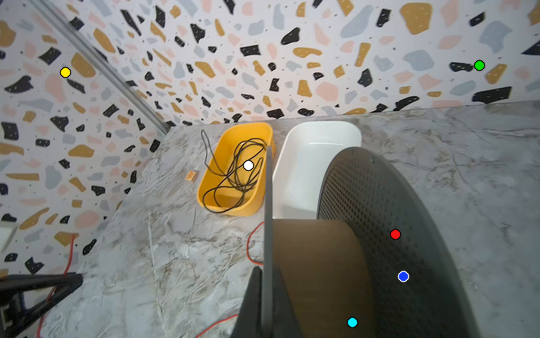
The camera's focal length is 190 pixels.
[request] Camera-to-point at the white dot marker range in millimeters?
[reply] 534
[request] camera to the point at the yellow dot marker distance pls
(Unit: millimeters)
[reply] 571
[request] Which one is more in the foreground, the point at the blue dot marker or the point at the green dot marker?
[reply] point at the blue dot marker
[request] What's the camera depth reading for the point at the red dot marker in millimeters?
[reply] 90
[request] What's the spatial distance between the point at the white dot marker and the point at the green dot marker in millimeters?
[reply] 525
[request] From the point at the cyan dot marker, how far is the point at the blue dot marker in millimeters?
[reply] 40
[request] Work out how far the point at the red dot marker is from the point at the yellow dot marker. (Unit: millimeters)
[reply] 872
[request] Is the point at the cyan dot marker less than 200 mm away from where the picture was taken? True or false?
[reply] true
